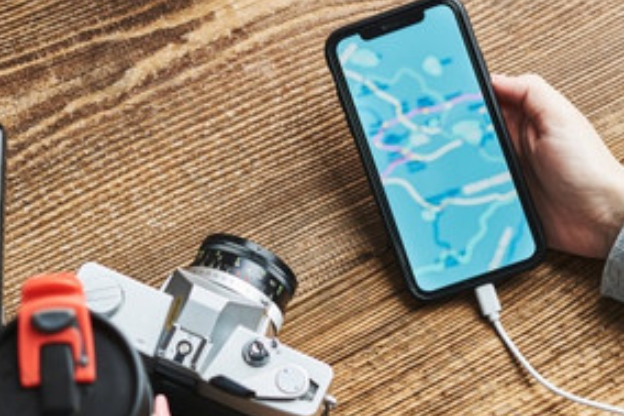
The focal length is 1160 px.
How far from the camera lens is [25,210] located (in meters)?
0.81

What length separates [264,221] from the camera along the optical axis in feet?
2.72

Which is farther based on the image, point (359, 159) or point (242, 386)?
point (359, 159)

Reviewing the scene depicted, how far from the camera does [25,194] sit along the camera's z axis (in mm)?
815

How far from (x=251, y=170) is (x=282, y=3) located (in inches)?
5.2

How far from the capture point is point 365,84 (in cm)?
83

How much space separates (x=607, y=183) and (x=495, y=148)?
0.08 metres

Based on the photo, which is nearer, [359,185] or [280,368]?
[280,368]

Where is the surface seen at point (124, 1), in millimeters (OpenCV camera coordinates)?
(-141, -155, 854)

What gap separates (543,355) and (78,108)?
370 millimetres

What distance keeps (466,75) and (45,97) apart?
31cm

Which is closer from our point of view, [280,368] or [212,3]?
[280,368]

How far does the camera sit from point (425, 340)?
2.67 feet

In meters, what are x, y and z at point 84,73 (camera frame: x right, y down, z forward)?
(-0.17, -0.10, 0.84)

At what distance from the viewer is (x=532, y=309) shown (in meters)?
0.83

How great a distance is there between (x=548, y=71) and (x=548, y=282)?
0.16 metres

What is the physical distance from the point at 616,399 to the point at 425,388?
13 cm

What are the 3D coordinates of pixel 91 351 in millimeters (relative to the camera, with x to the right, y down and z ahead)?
(-110, 71, 575)

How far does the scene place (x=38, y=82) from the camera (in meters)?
0.84

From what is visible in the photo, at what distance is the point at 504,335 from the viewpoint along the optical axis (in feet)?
2.67

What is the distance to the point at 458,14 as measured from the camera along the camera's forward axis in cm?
84
